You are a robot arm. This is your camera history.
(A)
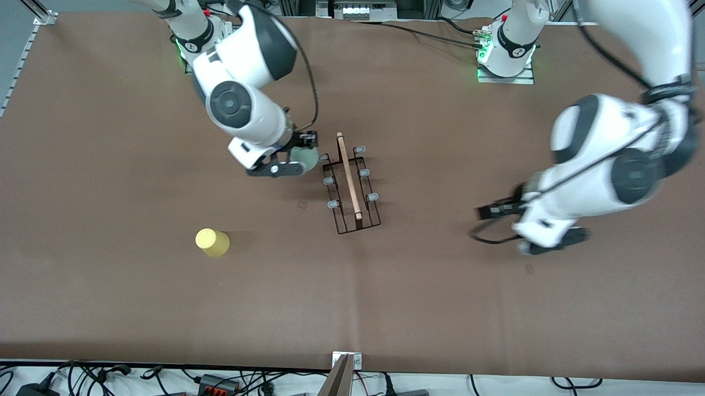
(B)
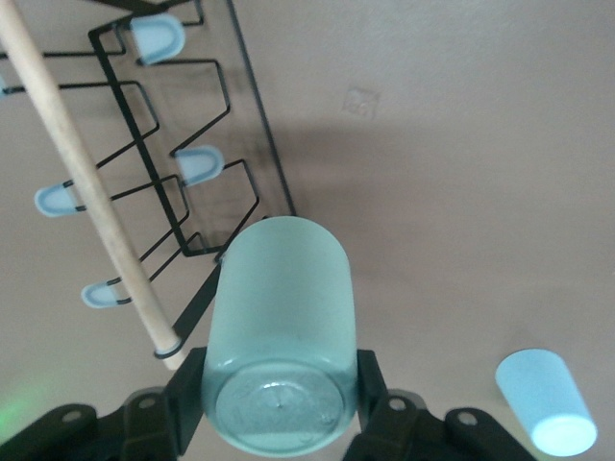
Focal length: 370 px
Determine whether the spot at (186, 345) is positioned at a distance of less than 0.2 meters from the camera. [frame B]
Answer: no
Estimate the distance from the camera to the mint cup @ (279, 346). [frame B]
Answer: The mint cup @ (279, 346) is at a depth of 0.128 meters.
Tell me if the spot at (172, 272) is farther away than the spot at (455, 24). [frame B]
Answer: yes
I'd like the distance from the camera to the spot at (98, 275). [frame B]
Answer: The z-distance from the camera to the spot at (98, 275) is 0.438 meters.
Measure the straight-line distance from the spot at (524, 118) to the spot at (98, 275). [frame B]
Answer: Between the spot at (524, 118) and the spot at (98, 275), the distance is 0.476 meters.
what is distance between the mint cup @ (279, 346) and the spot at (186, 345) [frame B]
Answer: The straight-line distance between the mint cup @ (279, 346) and the spot at (186, 345) is 0.359 meters.
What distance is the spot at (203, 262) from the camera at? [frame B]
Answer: The range from the camera to the spot at (203, 262) is 0.415 meters.
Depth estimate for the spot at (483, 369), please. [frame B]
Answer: The z-distance from the camera to the spot at (483, 369) is 0.433 meters.
